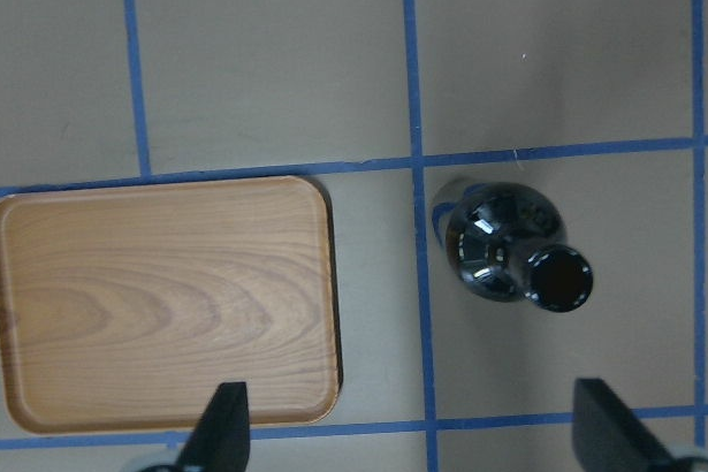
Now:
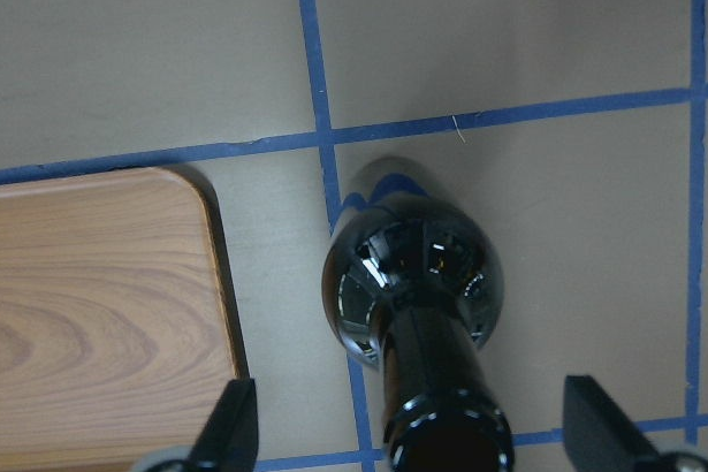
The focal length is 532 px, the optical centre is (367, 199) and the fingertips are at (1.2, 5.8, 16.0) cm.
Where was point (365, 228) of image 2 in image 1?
[471, 204]
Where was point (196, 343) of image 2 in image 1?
[303, 319]
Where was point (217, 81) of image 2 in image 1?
[341, 116]
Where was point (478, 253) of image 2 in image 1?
[554, 219]
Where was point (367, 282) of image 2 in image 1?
[479, 234]
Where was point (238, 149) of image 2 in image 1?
[352, 166]
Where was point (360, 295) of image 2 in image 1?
[476, 243]
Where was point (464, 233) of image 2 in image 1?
[544, 204]
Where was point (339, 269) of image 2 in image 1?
[458, 231]
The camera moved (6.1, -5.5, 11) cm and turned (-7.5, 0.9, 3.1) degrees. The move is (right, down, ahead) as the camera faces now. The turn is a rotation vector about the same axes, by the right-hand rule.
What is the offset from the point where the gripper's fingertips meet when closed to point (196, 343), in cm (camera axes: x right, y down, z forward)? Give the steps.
In image 1: (303, 319)
Lens distortion: small
With the camera's turn undone = (303, 319) rotated by (7.5, -0.9, -3.1) degrees = (301, 251)
Disparity in x = 301 - 196 = 105 px
Pixels from centre = 301 - 367 = -66 px
Depth = (focal length * move right - pixels from centre * move ahead) / disparity = (532 * 6.1 - (-66) * 11) / 105 = (3245.2 - (-726)) / 105 = 3971.2 / 105 = 37.8 cm
Right of the camera = (x - centre x) * depth / focal length = (196 - 367) * 37.8 / 532 = -12.1 cm
Down from the camera = (y - centre y) * depth / focal length = (343 - 199) * 37.8 / 532 = 10.2 cm
From the fingertips = (right, down, depth) - fingertips = (-12.1, 10.2, 37.8) - (1.2, 5.8, 16.0) = (-13.3, 4.4, 21.8) cm
Between the fingers? no
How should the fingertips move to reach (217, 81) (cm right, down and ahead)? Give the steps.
In image 1: (341, 116)
Lens distortion: small
With the camera's turn undone = (341, 116) rotated by (7.5, -0.9, -3.1) degrees = (325, 44)
Disparity in x = 325 - 217 = 108 px
Pixels from centre = 325 - 367 = -42 px
Depth = (focal length * move right - pixels from centre * move ahead) / disparity = (532 * 6.1 - (-42) * 11) / 108 = (3245.2 - (-462)) / 108 = 3707.2 / 108 = 34.3 cm
Right of the camera = (x - centre x) * depth / focal length = (217 - 367) * 34.3 / 532 = -9.7 cm
Down from the camera = (y - centre y) * depth / focal length = (81 - 199) * 34.3 / 532 = -7.6 cm
From the fingertips = (right, down, depth) - fingertips = (-9.7, -7.6, 34.3) - (1.2, 5.8, 16.0) = (-10.9, -13.4, 18.3) cm
Between the fingers? no
